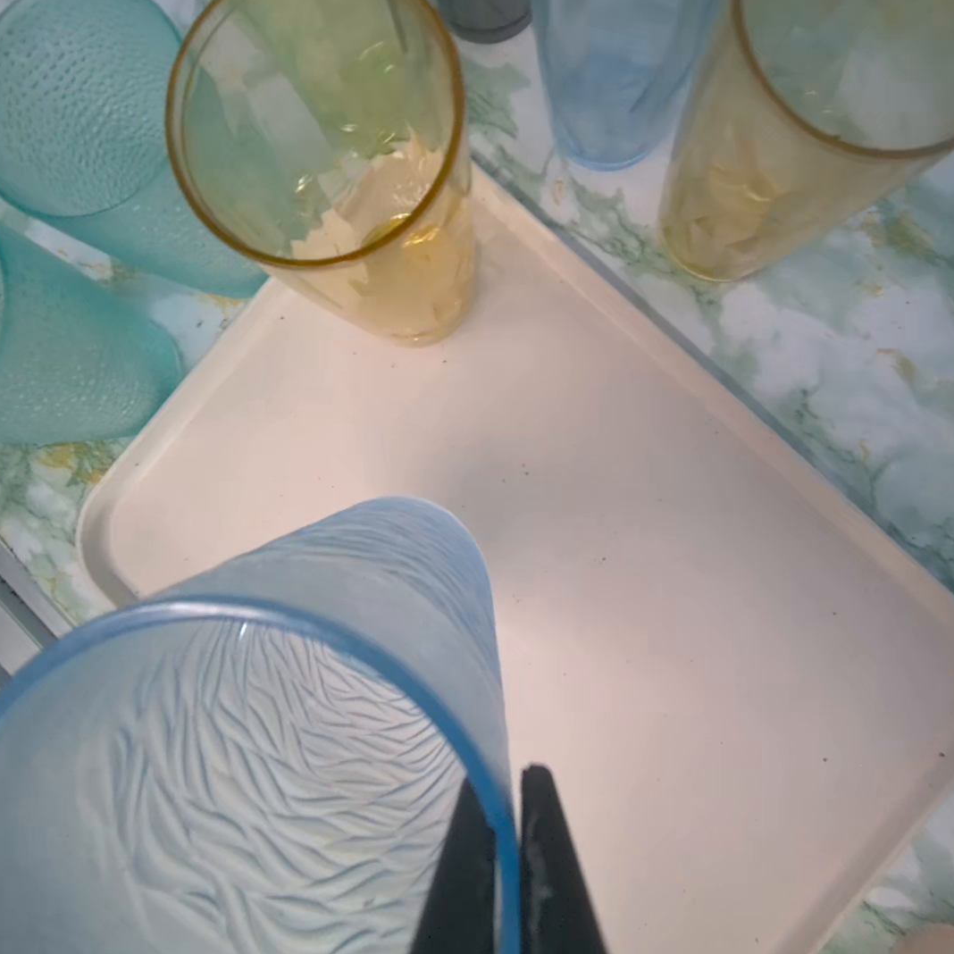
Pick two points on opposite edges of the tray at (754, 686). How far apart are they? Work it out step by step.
True span ≈ 39.1 cm
Edges: (229, 329), (878, 875)
Span in pixels = √((878 − 229)² + (875 − 329)²) = 848 px
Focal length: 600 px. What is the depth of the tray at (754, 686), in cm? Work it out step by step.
Distance = focal length × true span ÷ span in pixels = 600 × 39.1 ÷ 848 = 27.7 cm
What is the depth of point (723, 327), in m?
0.300
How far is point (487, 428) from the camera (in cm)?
30.0
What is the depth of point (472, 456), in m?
0.300
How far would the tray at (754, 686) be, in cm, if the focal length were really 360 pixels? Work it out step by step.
Distance = focal length × true span ÷ span in pixels = 360 × 39.1 ÷ 848 = 16.6 cm
